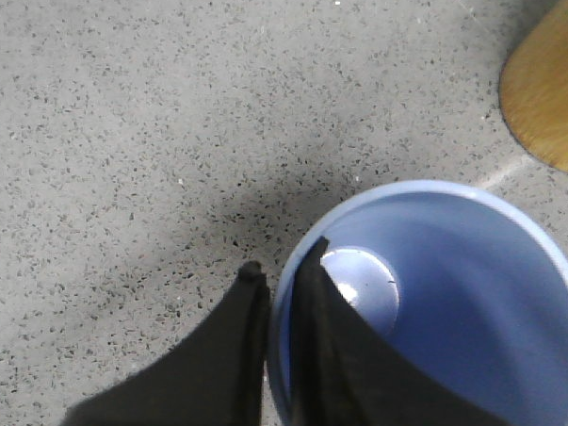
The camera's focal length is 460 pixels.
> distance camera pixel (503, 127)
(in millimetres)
234
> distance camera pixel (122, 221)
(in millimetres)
231
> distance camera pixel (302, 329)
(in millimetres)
102
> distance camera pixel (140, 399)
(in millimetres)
64
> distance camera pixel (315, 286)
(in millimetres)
104
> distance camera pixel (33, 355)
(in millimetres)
221
